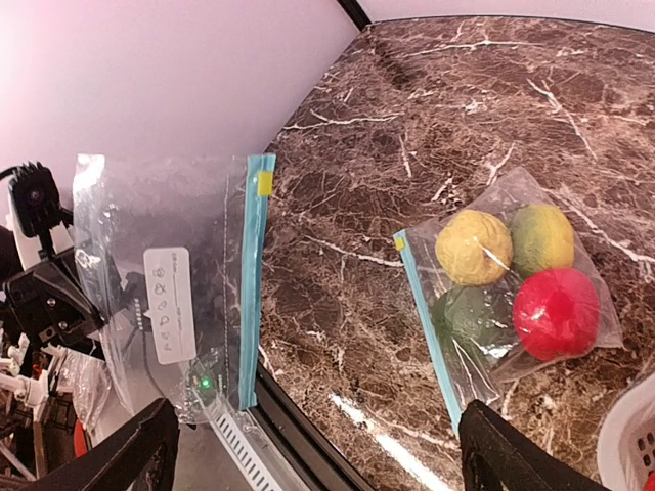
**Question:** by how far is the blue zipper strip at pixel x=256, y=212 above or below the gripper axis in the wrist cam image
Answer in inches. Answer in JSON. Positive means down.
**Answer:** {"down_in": -0.7}

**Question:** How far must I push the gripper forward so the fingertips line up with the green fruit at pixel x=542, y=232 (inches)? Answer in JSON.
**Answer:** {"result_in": 6.5}

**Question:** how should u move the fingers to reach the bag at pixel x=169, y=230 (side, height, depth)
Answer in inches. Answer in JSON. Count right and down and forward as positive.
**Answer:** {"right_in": -3.4, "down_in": -0.6, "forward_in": 4.4}

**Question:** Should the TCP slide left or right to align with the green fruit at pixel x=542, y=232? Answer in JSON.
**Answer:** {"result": "right"}

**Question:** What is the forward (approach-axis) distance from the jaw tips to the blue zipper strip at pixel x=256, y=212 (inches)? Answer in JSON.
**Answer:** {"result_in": 5.1}

